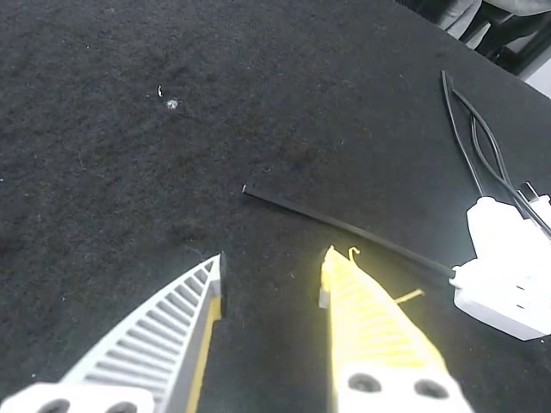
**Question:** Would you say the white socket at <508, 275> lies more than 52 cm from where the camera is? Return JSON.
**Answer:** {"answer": false}

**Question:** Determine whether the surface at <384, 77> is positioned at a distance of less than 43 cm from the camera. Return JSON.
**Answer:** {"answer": true}

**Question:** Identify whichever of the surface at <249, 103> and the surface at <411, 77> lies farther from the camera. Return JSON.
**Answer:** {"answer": "surface at <411, 77>"}

